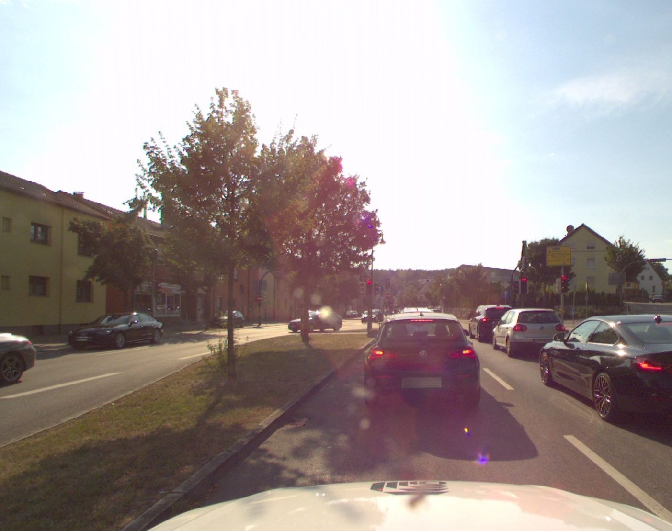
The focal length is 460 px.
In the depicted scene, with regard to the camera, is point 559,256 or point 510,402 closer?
point 510,402

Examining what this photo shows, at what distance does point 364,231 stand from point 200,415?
1293cm

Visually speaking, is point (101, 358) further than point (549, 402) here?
Yes

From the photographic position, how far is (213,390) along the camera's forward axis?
8.18m

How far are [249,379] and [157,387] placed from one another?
1583 mm

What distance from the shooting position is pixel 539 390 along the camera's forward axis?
25.4 feet

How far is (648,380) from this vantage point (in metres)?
4.86

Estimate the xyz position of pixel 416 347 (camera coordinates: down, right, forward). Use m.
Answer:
(1.16, 1.18, 6.47)

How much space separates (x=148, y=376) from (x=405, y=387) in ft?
23.5

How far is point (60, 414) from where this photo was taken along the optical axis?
726 cm

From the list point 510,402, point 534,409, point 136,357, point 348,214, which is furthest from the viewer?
point 348,214

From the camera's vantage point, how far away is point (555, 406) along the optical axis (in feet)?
21.0

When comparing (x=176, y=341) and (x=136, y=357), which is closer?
(x=136, y=357)

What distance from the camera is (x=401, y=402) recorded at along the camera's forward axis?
635cm

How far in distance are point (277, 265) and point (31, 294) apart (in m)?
16.1

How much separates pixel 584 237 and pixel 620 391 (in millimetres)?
70119

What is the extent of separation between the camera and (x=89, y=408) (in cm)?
765

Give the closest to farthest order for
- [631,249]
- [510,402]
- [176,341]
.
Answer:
[510,402]
[176,341]
[631,249]

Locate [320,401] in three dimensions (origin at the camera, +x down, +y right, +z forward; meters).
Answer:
(2.17, -0.21, 7.44)

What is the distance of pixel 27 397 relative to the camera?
8974mm

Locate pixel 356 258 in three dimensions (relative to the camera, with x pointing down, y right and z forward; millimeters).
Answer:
(-256, 915, 18294)

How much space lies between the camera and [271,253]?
874 centimetres

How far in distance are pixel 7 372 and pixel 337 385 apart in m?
6.88
